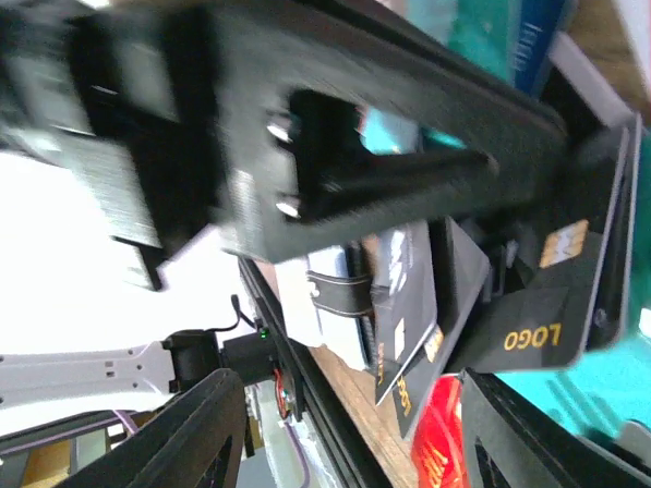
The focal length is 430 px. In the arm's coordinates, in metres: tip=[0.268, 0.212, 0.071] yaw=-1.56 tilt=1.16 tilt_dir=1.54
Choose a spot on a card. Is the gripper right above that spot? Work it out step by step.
Card: pixel (549, 3)
Going straight down, the gripper lands at: (504, 346)
Gap right in the image ≈ -0.019 m, ignoring height (the point only appears right of the landing spot because of the viewpoint)
Gap up in the image ≈ 0.082 m
Image right, in the arm's axes = (cos(yaw), sin(yaw)) = (cos(-1.56), sin(-1.56)) = (0.011, -1.000)
Image up, in the arm's axes = (-sin(yaw), cos(yaw)) = (1.000, 0.011)
Move = gap right * image right + gap up * image up = -0.019 * (0.011, -1.000) + 0.082 * (1.000, 0.011) = (0.082, 0.020) m
Target = tip + move = (0.268, 0.212) + (0.082, 0.020) = (0.350, 0.232) m
Length of the move = sqrt(0.082^2 + 0.020^2) = 0.084 m
Lined up (within 0.02 m)? 0.084 >= 0.02, so no
